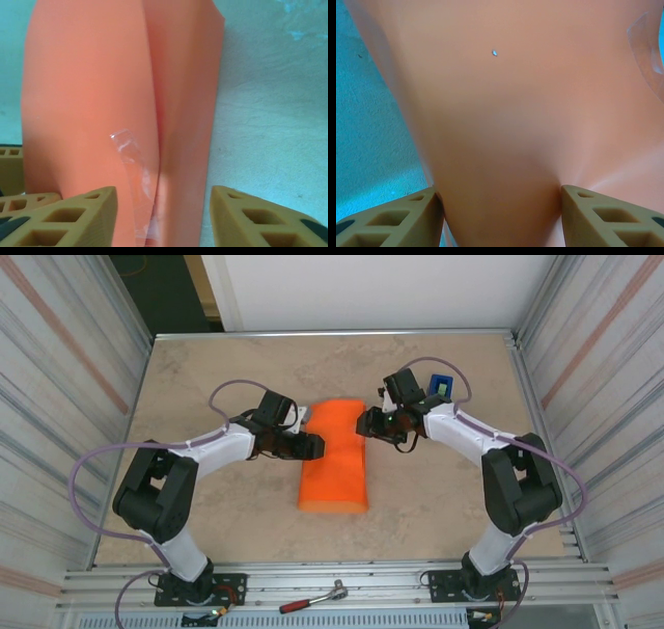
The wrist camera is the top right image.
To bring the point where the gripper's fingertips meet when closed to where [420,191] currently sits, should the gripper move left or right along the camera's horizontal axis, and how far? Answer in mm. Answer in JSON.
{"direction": "left", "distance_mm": 34}

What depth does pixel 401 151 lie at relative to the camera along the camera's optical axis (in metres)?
0.12

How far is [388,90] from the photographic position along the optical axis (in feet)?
0.37

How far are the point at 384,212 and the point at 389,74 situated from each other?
73mm

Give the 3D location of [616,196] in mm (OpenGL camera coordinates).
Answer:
(69, -43, -115)

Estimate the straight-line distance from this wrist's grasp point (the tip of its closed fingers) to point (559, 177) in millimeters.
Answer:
30

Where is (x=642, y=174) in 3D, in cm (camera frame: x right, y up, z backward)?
(8.7, -3.1, -11.8)

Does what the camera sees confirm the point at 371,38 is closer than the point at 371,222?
No

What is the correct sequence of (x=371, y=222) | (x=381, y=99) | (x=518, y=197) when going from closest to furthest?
(x=371, y=222) → (x=518, y=197) → (x=381, y=99)

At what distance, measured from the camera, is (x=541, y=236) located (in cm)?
9.3

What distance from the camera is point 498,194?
85mm

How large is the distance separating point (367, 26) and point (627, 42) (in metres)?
0.14

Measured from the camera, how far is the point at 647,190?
0.394ft

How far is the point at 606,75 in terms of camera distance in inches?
4.29

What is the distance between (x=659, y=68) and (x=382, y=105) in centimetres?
16.3

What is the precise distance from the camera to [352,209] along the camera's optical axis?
0.350ft

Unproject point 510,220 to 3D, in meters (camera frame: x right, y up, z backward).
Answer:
(0.005, -0.043, -0.087)

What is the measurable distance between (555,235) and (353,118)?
120 mm

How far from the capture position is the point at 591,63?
10.5cm

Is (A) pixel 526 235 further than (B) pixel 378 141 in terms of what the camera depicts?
No

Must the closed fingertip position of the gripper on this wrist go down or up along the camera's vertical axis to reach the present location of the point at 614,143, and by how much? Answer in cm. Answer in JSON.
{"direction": "up", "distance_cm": 2.2}

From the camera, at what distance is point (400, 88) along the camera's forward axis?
10.9cm

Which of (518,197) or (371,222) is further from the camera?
(518,197)

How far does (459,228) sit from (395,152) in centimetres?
6.0

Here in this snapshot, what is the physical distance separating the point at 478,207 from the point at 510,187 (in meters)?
0.02

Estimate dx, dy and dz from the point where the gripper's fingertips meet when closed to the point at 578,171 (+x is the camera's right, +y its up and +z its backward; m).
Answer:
(0.040, 0.009, -0.008)

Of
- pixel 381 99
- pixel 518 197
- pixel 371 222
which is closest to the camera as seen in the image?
pixel 371 222
